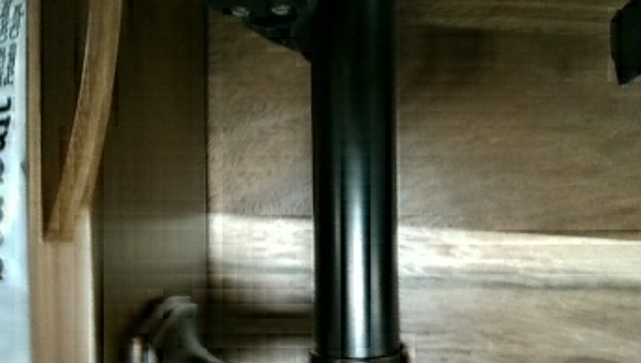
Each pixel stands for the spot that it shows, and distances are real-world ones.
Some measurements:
Please determine how far apart point (x=456, y=199) and point (x=464, y=175) are. Answer in a sentence.
The segment joining point (x=456, y=199) and point (x=464, y=175) has a length of 0.9 cm.
distance from camera to point (x=288, y=250)? Answer in a sentence.
The camera depth at point (x=288, y=250) is 20.4 cm.
What depth does the camera see point (x=465, y=171) at? Answer in a sentence.
Point (x=465, y=171) is at a depth of 20.4 cm.
the depth at point (x=464, y=175)? Answer in a sentence.
Relative to the camera, point (x=464, y=175) sits at a depth of 20.4 cm.
Could you estimate how far point (x=45, y=87) is from the camera? Answer in a sentence.
By my estimate, point (x=45, y=87) is 10.3 cm from the camera.
is point (x=456, y=199) closer than 50 cm to the camera
yes
Compute the depth of point (x=601, y=76) in camera coordinates. Answer in a sentence.
The camera depth at point (x=601, y=76) is 20.4 cm.
Is the gap between the camera and point (x=414, y=2) smaller than 10 cm?
no
